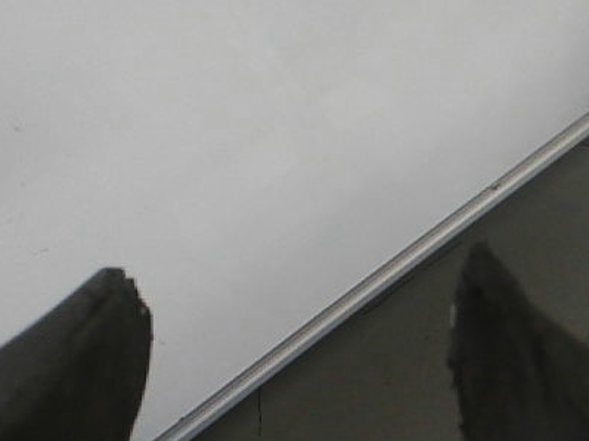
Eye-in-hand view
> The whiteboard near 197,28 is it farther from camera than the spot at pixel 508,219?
No
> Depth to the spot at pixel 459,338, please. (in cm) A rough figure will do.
The spot at pixel 459,338 sits about 12 cm away.
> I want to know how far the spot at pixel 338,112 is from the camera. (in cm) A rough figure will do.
It's about 43 cm away.
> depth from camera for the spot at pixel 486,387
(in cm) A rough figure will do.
Estimated at 11 cm.
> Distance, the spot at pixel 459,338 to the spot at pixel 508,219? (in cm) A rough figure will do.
That's roughly 115 cm.
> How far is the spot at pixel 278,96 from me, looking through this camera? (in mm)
I'd say 409 mm.
